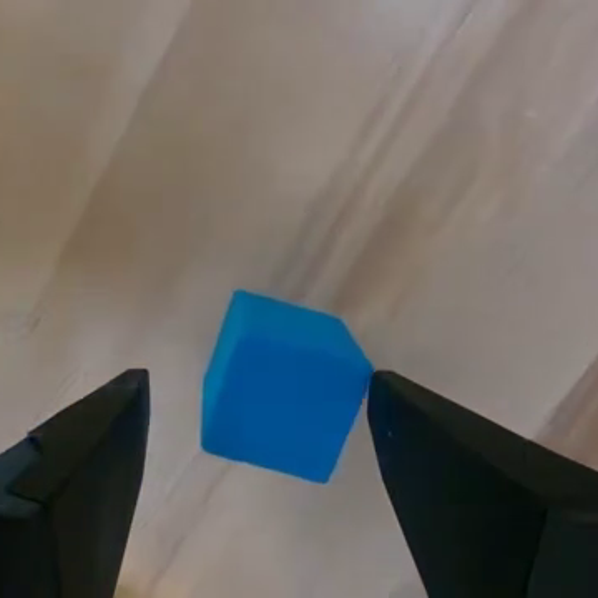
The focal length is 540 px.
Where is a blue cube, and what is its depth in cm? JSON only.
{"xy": [284, 386], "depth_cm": 10.9}
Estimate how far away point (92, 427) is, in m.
0.077
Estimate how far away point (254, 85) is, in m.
0.118
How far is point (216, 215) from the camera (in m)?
0.127
